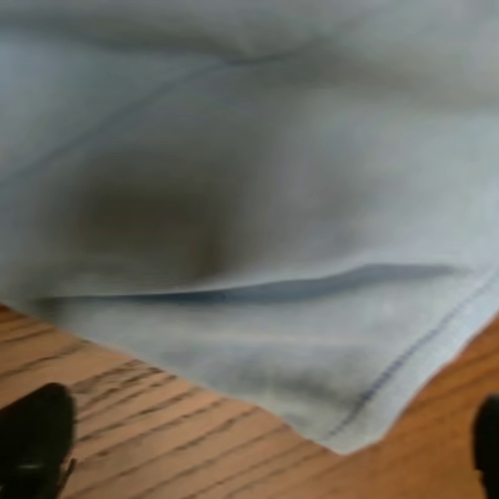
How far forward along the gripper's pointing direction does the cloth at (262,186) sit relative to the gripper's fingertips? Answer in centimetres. That'd be 4.6 cm.
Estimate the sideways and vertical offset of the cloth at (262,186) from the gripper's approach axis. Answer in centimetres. Move the gripper 0.3 cm to the left and 3.4 cm up.
